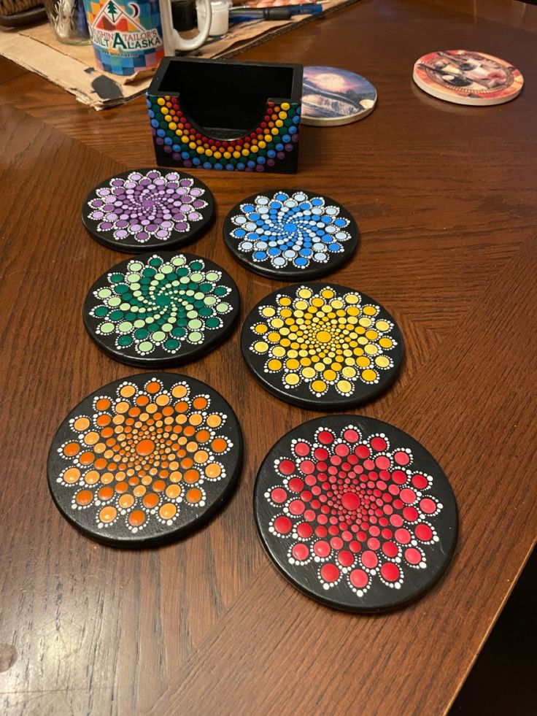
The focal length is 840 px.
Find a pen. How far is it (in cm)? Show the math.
Location: (271, 12)
Endpoints: (229, 15), (322, 8)
Size in pixels = √((322 - 229)² + (15 - 8)²) = 93 px
Physical size ≈ 8.9 cm
Distance from the camera = focal length × physical size / size in pixels = 840 × 8.9 / 93 = 80.4 cm
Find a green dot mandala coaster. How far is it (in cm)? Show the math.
Location: (160, 308)
Endpoints: (85, 321), (238, 296)
Size in pixels = √((238 - 85)² + (321 - 296)²) = 155 px
Physical size ≈ 9.3 cm
Distance from the camera = focal length × physical size / size in pixels = 840 × 9.3 / 155 = 50.4 cm
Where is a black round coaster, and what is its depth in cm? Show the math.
Location: (354, 513)
Endpoints: (270, 450), (439, 574)
Size in pixels = √((439 - 270)² + (574 - 450)²) = 210 px
Physical size ≈ 10.4 cm
Distance from the camera = focal length × physical size / size in pixels = 840 × 10.4 / 210 = 41.6 cm
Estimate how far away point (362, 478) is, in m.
0.430
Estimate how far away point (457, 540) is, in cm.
41.6
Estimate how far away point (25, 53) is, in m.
0.746
